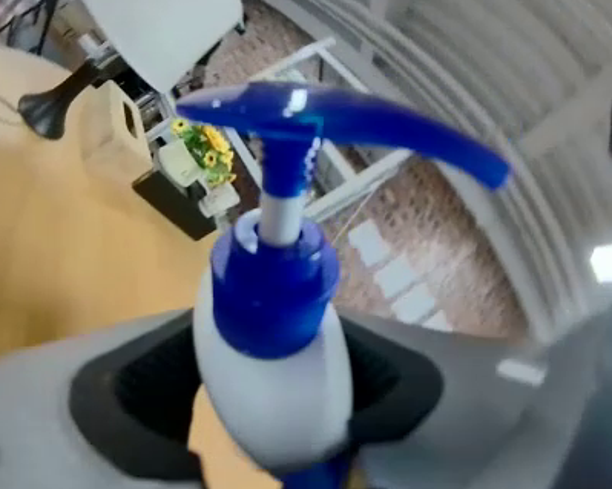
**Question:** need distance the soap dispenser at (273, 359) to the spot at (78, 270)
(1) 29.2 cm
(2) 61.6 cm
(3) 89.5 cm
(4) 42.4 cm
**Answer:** (1) 29.2 cm

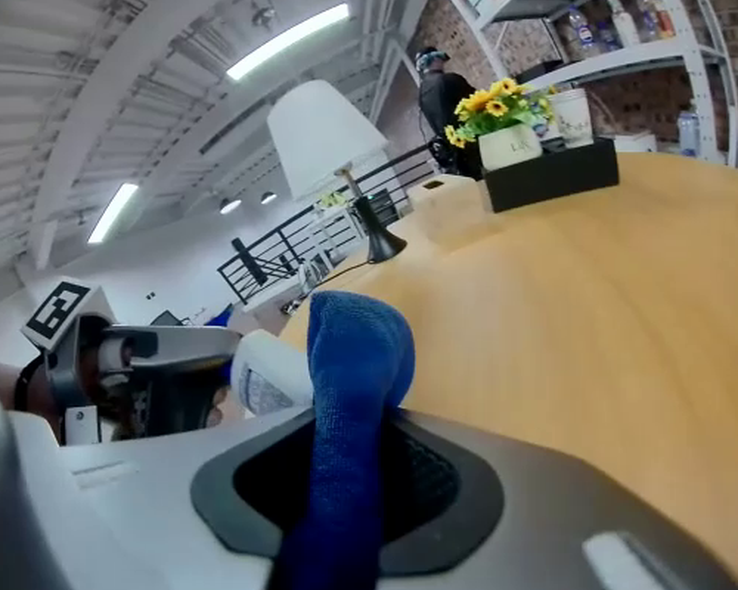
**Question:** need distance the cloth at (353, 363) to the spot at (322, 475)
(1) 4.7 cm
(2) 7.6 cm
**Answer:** (1) 4.7 cm

